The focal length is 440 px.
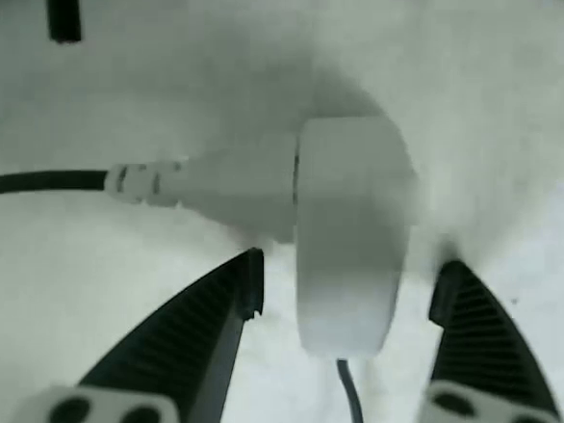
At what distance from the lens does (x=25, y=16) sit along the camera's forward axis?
0.098 metres

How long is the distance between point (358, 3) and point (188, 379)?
0.082m

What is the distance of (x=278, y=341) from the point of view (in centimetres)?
14.5

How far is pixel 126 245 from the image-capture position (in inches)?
5.15

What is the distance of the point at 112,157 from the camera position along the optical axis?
11.5cm

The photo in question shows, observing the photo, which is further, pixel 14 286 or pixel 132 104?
pixel 14 286

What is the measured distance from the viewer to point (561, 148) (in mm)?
100

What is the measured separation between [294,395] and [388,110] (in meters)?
0.110

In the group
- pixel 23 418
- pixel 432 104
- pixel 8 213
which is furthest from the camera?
pixel 8 213

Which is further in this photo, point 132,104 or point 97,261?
point 97,261

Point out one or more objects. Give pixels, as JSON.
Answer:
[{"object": "white plug", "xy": [344, 221]}]

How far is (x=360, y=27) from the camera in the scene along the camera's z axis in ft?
0.299

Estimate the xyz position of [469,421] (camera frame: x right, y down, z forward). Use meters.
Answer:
(0.030, 0.033, 0.070)

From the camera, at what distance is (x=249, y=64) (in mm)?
98

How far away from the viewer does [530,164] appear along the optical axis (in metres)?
0.103

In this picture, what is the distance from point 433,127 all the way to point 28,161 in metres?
0.106

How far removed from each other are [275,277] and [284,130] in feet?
0.153

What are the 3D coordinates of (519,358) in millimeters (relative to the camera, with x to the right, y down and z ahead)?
(47, 29, 88)
